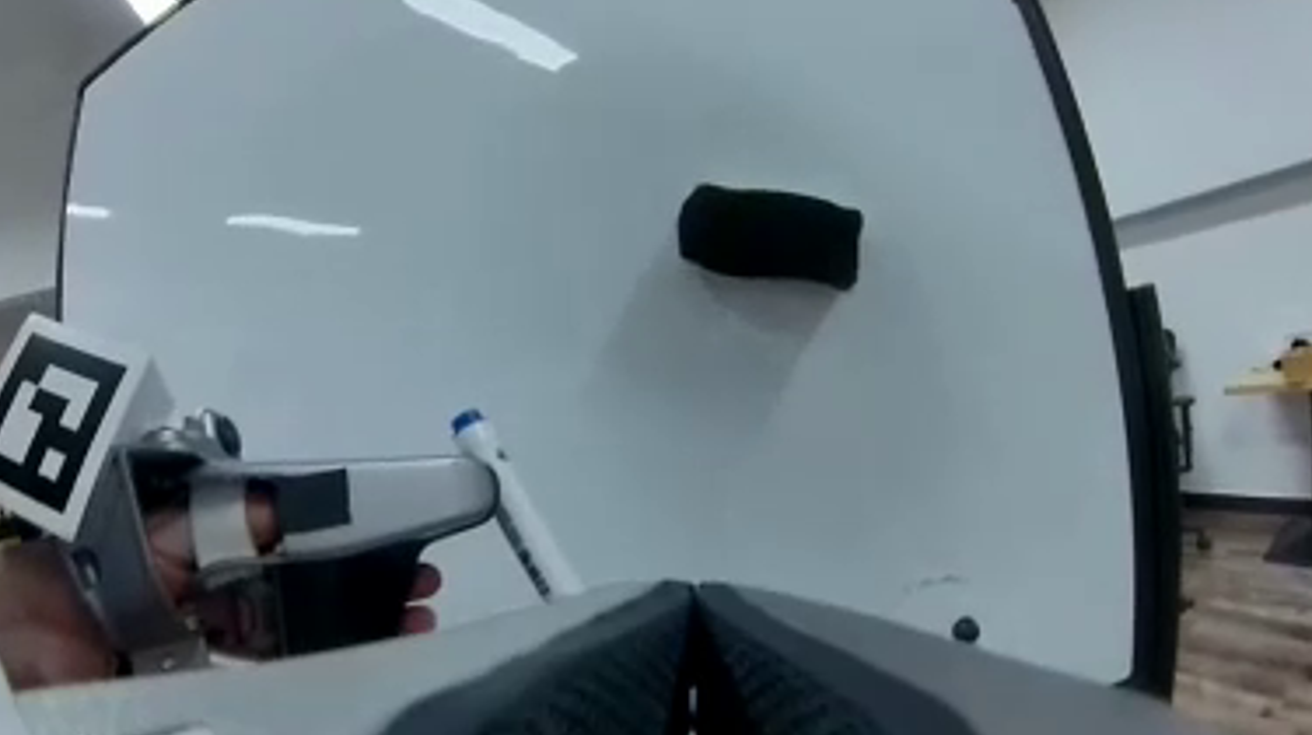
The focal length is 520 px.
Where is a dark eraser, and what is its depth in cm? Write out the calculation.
Pixel: (757, 236)
Endpoints: (678, 226), (859, 246)
Size in pixels = sqrt((859 - 678)^2 + (246 - 226)^2) = 182 px
Actual size: about 11.6 cm
Depth = focal length * actual size / size in pixels = 520 * 11.6 / 182 = 33.1 cm
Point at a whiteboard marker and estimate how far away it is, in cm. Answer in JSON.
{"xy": [533, 547], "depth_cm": 18.8}
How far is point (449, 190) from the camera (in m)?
0.390
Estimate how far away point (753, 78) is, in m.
0.372
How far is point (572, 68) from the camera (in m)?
0.387
